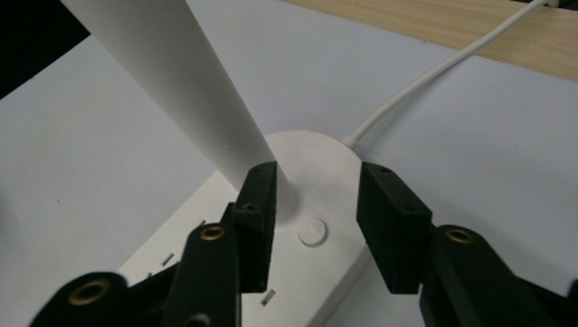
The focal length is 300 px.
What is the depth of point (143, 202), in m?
0.227
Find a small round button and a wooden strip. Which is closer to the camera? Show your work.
Small round button: at (312, 232), depth ≈ 14.5 cm
Wooden strip: at (477, 26), depth ≈ 23.1 cm
Compare the depths: 14.5 < 23.1
Answer: small round button
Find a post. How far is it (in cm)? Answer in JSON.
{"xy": [177, 82], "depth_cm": 7.7}
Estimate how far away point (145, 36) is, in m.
0.066
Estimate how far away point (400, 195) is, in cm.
7.7
